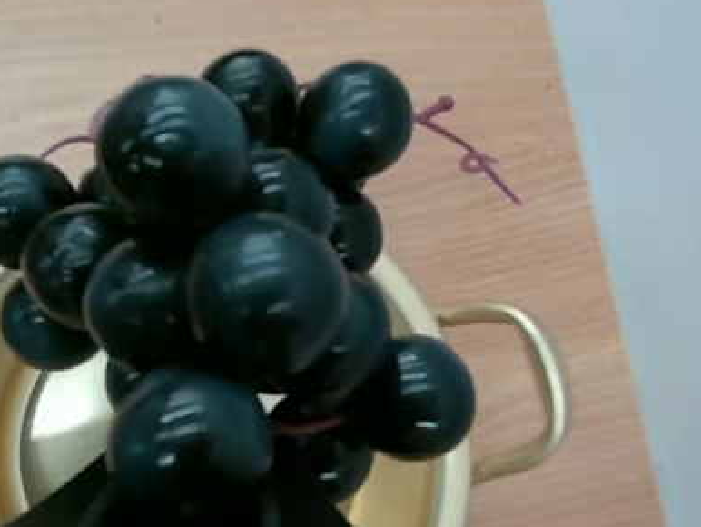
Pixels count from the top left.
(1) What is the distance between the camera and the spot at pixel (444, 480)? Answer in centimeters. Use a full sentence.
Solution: The spot at pixel (444, 480) appears at a camera distance of 21.3 cm.
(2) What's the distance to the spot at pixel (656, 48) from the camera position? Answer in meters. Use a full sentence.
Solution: The camera is separated from the spot at pixel (656, 48) by 0.296 m.
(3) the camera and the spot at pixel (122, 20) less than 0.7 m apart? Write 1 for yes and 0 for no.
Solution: 1
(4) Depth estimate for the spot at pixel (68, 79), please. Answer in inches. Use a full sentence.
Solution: Measured from the camera, the spot at pixel (68, 79) is 10.9 in away.
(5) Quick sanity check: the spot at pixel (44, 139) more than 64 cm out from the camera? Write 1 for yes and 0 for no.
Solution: 0
